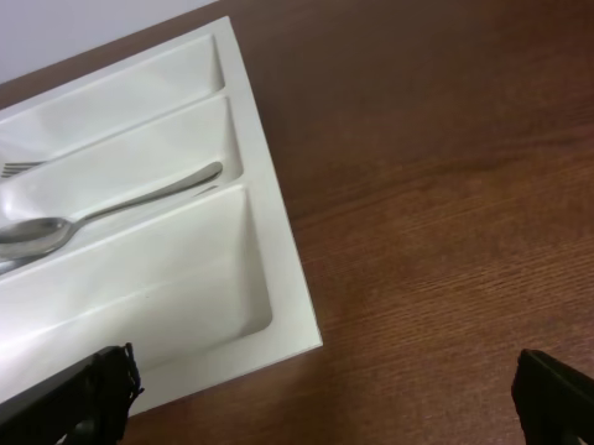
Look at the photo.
> What's the lateral misalignment of the spoon @ [32, 236] relative to the jaws in millimetres?
Left 223 mm
> Looking down the gripper's axis, how far ahead of the tips is the spoon @ [32, 236] in millimetres?
Approx. 202 mm
